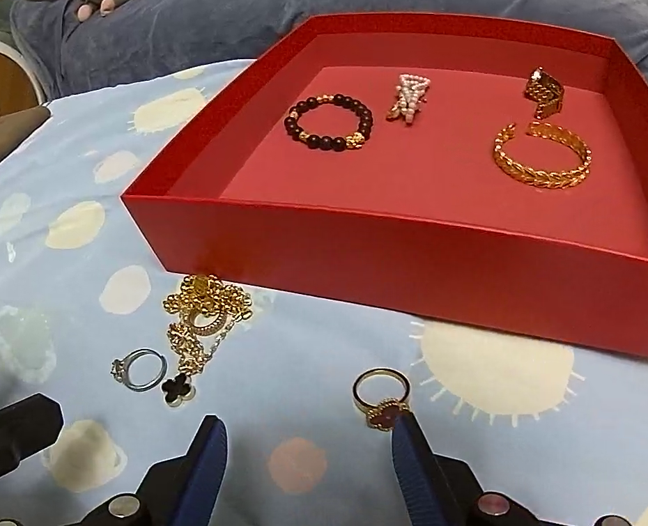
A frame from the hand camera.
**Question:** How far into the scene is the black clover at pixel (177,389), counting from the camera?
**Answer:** About 6.0 inches

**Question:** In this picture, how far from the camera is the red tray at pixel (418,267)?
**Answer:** About 5.5 inches

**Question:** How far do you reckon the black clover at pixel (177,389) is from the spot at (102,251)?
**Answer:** About 4.4 inches

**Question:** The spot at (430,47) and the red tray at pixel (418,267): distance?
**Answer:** About 9.2 inches

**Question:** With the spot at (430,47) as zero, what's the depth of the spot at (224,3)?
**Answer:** About 17.5 inches

